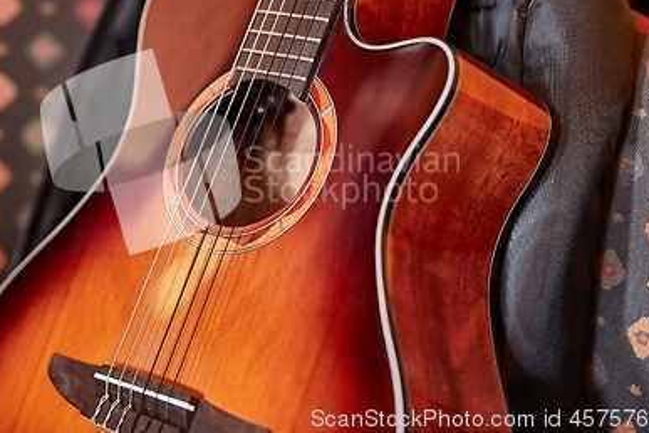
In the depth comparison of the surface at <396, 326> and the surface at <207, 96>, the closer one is the surface at <396, 326>.
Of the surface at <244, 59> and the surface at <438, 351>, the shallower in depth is the surface at <438, 351>.
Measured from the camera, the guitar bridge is 67 cm away.
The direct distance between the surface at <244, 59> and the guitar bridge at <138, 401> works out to 29 cm.
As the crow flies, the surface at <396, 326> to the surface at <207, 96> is 26 cm.
